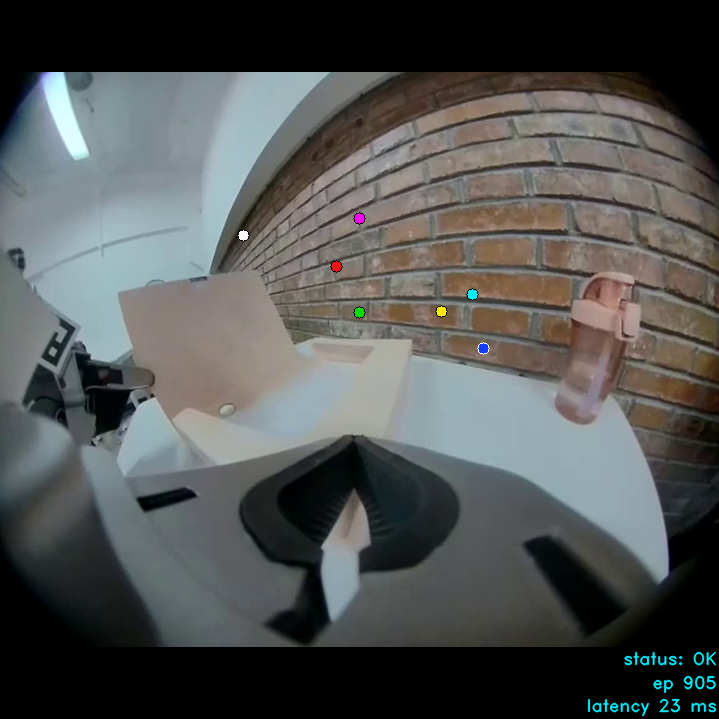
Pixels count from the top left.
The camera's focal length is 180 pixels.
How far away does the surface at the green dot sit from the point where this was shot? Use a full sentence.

The camera is separated from the surface at the green dot by 19.2 in.

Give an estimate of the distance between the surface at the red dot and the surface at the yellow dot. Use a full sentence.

distance from the surface at the red dot to the surface at the yellow dot is roughly 12.8 in

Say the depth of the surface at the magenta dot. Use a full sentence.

The camera sees the surface at the magenta dot at a depth of 14.6 in.

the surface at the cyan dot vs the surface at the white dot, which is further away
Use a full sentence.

Of the surface at the cyan dot and the surface at the white dot, the one with the larger depth is the surface at the white dot.

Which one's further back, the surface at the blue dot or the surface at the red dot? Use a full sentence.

Of the surface at the blue dot and the surface at the red dot, the camera is farther from the surface at the red dot.

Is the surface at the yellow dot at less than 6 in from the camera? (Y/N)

N

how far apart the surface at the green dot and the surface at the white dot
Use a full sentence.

The 3D distance between the surface at the green dot and the surface at the white dot comes to 45.6 in.

